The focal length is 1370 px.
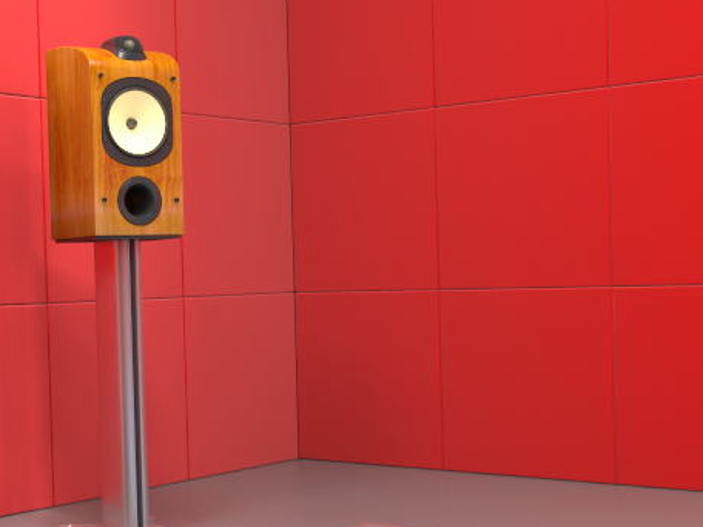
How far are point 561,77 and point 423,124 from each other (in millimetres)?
421

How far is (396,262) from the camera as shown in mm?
3891

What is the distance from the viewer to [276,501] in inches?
131

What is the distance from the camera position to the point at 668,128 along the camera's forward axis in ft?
11.3

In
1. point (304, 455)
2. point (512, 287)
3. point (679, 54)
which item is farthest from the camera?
point (304, 455)

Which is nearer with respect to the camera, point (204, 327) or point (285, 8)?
point (204, 327)

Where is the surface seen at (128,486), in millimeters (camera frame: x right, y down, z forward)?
(-461, 463, 2794)

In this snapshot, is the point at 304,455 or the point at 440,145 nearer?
the point at 440,145

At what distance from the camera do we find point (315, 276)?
4053mm

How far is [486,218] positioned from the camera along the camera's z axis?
147 inches

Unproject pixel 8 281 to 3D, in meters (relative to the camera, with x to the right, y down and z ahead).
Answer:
(-0.81, 0.04, 3.18)

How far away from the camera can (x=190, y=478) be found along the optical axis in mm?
3690

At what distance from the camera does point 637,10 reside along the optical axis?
137 inches

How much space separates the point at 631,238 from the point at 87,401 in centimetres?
142

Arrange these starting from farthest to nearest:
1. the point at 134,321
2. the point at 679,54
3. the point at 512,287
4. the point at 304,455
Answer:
the point at 304,455 > the point at 512,287 > the point at 679,54 > the point at 134,321

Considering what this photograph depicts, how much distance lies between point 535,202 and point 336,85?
0.72 metres

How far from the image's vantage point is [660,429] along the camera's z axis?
346 centimetres

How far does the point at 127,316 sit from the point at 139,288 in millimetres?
64

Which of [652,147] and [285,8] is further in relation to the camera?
[285,8]

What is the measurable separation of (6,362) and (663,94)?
5.63 ft

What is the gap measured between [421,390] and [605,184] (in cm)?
77

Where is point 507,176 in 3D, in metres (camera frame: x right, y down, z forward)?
(0.41, -0.23, 3.69)

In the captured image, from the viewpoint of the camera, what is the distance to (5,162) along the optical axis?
3181mm
